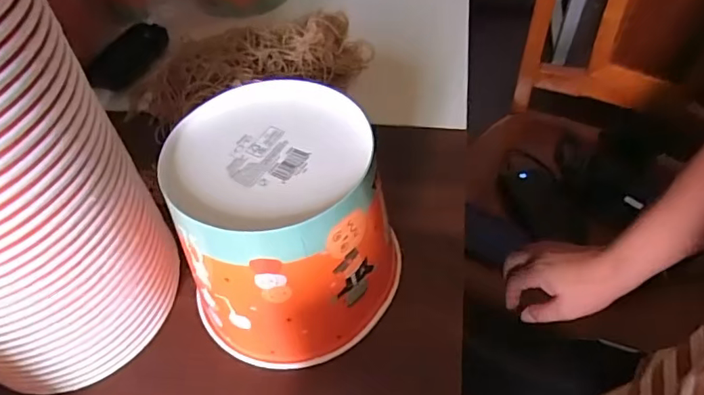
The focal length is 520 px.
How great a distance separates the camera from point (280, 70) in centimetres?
54.6

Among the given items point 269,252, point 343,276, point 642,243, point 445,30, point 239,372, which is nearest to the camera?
point 269,252

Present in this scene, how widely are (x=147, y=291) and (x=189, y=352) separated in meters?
0.055

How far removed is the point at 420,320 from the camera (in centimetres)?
38.1

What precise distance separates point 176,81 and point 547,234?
0.562 m

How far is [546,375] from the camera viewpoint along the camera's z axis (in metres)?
0.590

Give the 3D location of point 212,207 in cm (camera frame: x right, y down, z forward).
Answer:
(-7.9, 0.6, 29.4)

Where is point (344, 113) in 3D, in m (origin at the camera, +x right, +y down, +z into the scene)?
(-0.005, -0.054, 0.335)

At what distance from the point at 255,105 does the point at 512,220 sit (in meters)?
0.552

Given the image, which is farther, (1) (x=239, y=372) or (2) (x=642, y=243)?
(2) (x=642, y=243)

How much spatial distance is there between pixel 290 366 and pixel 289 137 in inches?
6.28

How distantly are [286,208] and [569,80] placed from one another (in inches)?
30.69

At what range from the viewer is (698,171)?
439mm

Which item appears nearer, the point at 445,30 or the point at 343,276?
the point at 343,276

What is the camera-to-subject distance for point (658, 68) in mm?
840

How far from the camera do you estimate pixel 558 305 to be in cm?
53.2

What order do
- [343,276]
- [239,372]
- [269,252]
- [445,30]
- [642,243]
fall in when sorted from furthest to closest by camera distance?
[445,30]
[642,243]
[239,372]
[343,276]
[269,252]

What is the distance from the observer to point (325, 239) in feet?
0.960

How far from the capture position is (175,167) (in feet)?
1.027

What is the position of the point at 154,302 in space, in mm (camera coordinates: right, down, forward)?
(-143, 76, 375)

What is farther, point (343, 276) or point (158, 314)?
point (158, 314)

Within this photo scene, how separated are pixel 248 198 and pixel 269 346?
0.368ft

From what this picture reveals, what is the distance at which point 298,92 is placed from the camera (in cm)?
35.4
